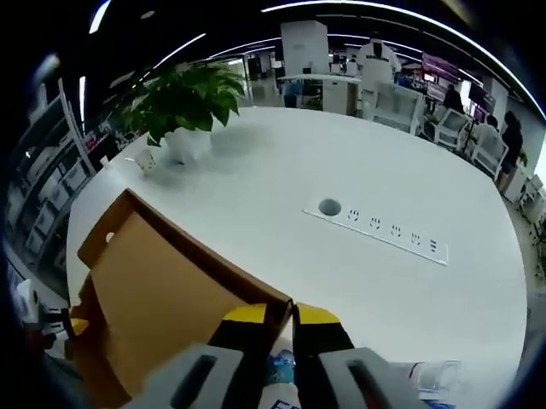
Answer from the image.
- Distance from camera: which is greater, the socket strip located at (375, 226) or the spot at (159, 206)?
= spot at (159, 206)
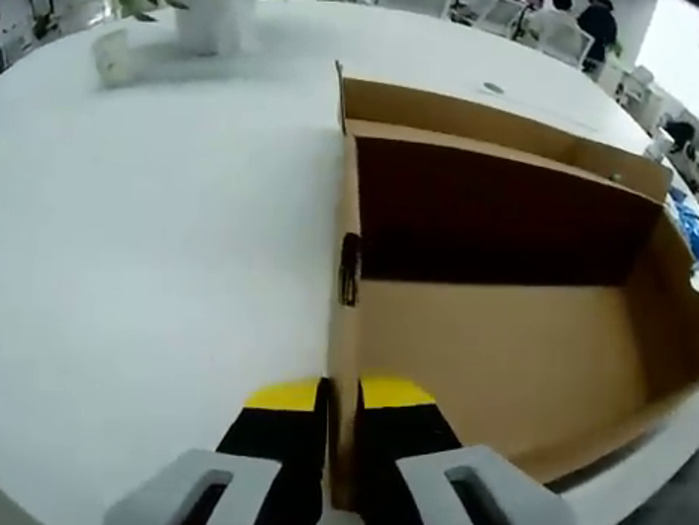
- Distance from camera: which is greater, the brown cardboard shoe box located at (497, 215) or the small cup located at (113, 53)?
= small cup
